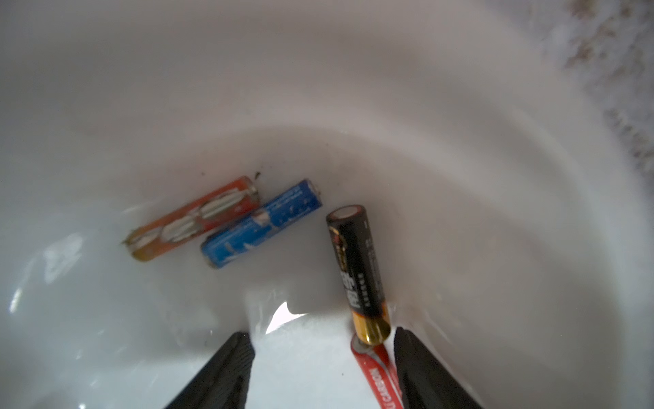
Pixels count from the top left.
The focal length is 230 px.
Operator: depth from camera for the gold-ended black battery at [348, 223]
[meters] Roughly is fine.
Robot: 0.08 meters
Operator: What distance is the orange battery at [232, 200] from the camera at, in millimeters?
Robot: 76 millimeters
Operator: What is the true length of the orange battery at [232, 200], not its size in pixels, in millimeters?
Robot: 45 millimeters
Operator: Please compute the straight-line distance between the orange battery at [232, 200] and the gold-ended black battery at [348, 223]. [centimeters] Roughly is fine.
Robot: 4 centimeters
